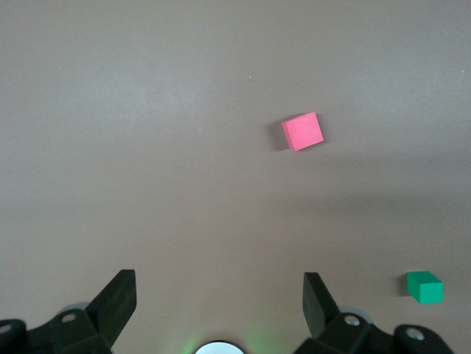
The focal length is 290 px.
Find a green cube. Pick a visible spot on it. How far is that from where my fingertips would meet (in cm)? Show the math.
Where the fingertips would meet: pixel (219, 288), depth ≈ 16.4 cm
Green cube: pixel (424, 285), depth ≈ 62.0 cm
Forward = object depth - fingertip depth = 62.0 - 16.4 = 45.6 cm
Right of the fingertips ≈ 41.9 cm
Down from the fingertips ≈ 16.9 cm
Distance = sqrt(forward^2 + right^2 + down^2) = sqrt(45.6^2 + 41.9^2 + 16.9^2) = 64.2 cm
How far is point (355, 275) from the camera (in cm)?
67.0
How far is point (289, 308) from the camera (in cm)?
69.1
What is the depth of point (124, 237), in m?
0.667
